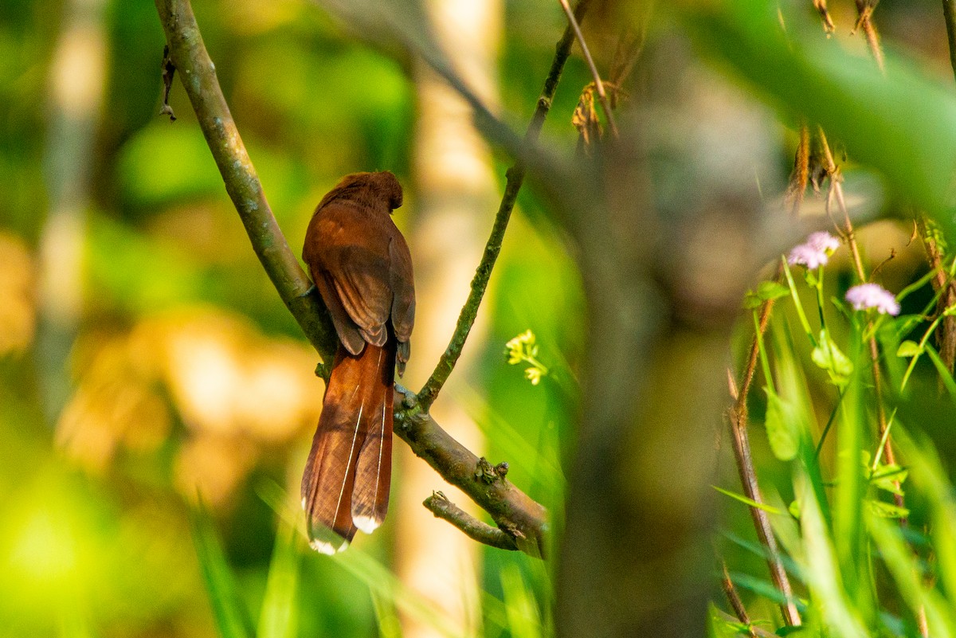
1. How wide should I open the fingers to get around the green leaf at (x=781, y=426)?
0.1 feet
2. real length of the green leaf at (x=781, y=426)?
0.2 feet
